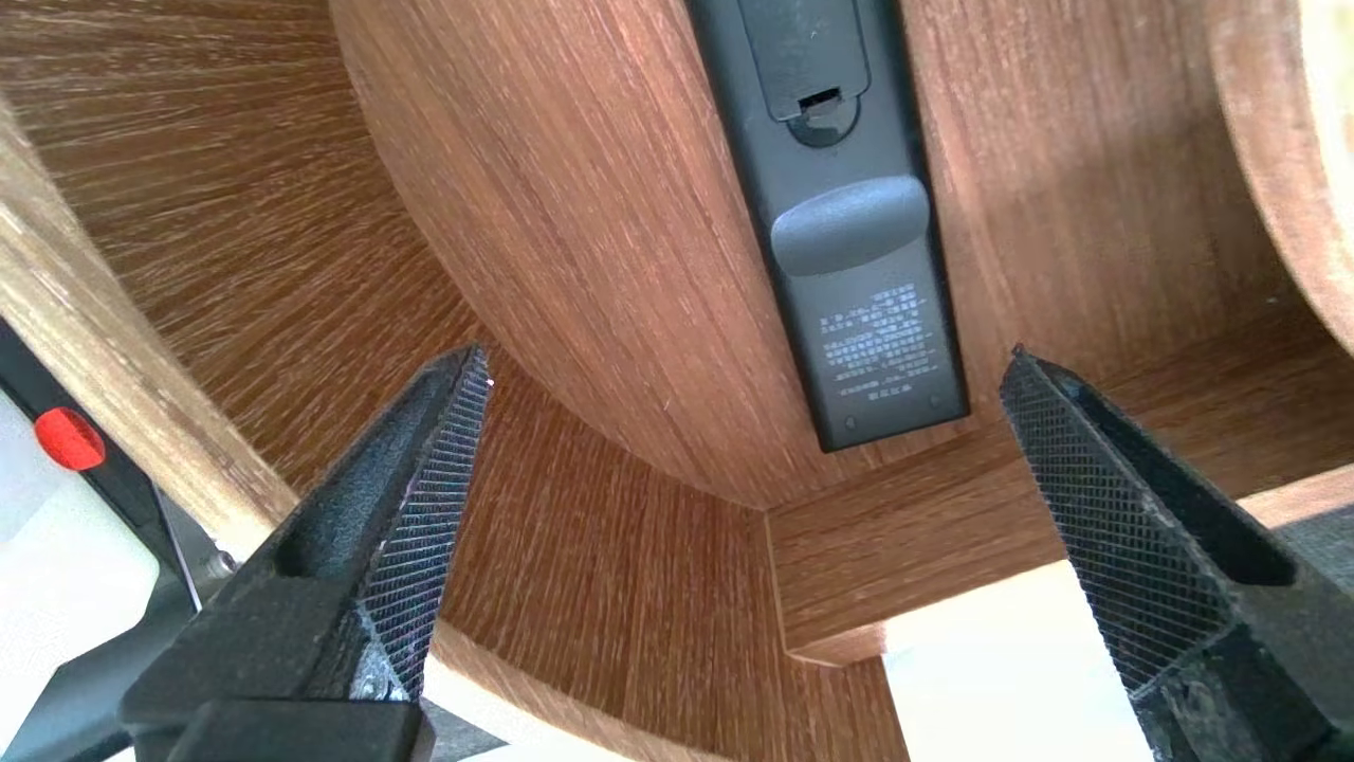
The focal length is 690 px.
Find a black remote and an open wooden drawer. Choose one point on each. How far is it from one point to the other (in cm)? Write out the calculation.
Black remote: pixel (847, 245), depth ≈ 19.3 cm
Open wooden drawer: pixel (593, 191), depth ≈ 20.0 cm
Offset in the image plane ≈ 7.4 cm
Depth offset = 20.0 - 19.3 = 0.7 cm
Distance = √(offset in the image plane² + depth offset²) = √(7.4² + 0.7²) = 7.4 cm
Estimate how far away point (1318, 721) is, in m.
0.061
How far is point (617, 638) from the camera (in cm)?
17.9
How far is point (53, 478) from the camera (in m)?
0.196
